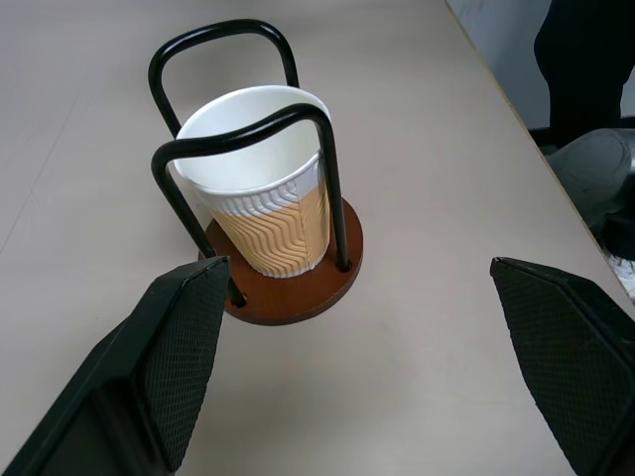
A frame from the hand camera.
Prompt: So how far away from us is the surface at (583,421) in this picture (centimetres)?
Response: 6.8 cm

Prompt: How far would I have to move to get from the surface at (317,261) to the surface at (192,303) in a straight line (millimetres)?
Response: 136 mm

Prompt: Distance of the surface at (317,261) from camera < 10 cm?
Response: no

